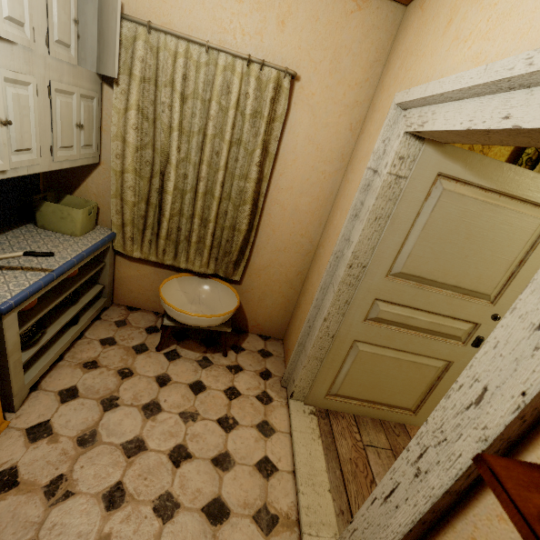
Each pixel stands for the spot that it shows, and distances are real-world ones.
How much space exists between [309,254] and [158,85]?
1.80m

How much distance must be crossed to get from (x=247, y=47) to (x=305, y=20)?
1.43ft

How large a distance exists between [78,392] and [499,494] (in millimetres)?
2350

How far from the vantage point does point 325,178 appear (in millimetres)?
2495

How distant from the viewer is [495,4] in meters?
1.15

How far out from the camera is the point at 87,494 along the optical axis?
150 cm

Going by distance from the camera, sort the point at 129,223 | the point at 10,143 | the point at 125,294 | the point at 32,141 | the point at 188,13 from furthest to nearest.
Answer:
the point at 125,294 → the point at 129,223 → the point at 188,13 → the point at 32,141 → the point at 10,143

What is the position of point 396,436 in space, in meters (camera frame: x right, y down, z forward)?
(1.06, 1.40, 2.43)

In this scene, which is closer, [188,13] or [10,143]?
[10,143]

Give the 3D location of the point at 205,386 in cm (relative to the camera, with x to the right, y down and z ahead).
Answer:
(-52, 95, 234)

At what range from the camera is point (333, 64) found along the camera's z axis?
2161 mm

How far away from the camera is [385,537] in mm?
922

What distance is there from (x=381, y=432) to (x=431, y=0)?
2974mm

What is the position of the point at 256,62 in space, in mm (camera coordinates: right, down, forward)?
(-92, -1429, 2031)

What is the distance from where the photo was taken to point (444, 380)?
2.33m

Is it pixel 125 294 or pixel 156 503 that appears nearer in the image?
pixel 156 503

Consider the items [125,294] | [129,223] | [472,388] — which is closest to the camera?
[472,388]

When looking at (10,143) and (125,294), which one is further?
(125,294)

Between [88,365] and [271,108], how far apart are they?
2.37 metres

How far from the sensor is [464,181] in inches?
66.7

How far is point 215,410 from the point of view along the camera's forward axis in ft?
7.11

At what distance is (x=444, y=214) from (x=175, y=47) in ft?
6.79

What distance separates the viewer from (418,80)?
5.26 feet
